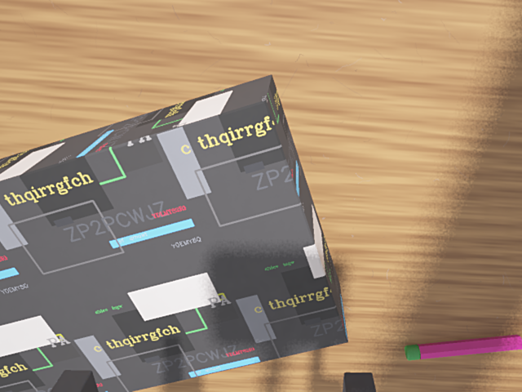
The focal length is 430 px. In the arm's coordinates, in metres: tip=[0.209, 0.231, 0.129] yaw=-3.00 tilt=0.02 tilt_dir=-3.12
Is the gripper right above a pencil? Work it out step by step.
Pencil: pixel (467, 346)
Going straight down, the gripper lands at: (248, 231)
Offset right in the image ≈ 0.141 m
Offset up in the image ≈ -0.121 m
Image right, in the arm's axes = (cos(yaw), sin(yaw)) = (cos(-3.00), sin(-3.00)) = (-0.990, -0.141)
Image up, in the arm's axes = (-sin(yaw), cos(yaw)) = (0.141, -0.990)
Move = offset right × image right + offset up × image up = 0.141 × (-0.990, -0.141) + (-0.121) × (0.141, -0.990) = (-0.157, 0.100) m
Target = tip + move = (0.209, 0.231) + (-0.157, 0.100) = (0.052, 0.331) m
Distance to move = √((-0.157)² + 0.100²) = 0.186 m
Lined up (within 0.02 m)? 0.186 ≥ 0.02, so no
